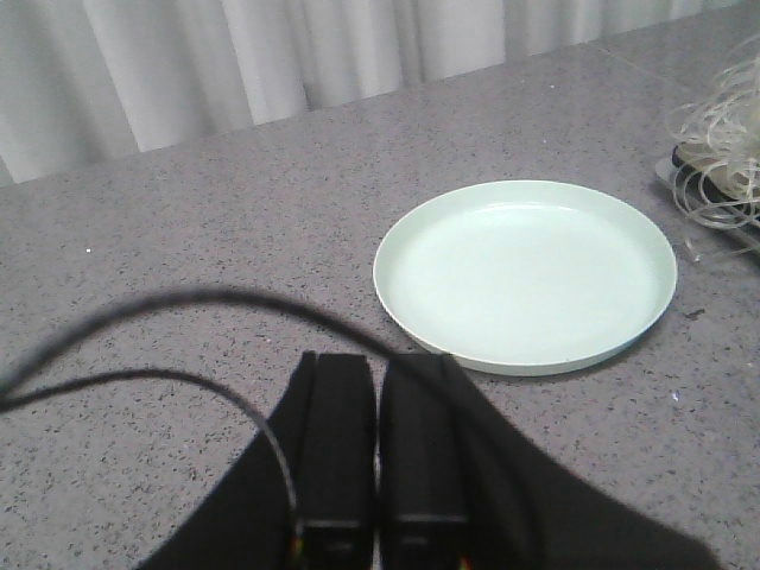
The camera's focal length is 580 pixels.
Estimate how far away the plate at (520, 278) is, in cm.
33.9
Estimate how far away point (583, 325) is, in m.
0.336
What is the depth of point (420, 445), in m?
0.090
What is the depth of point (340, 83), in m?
0.674
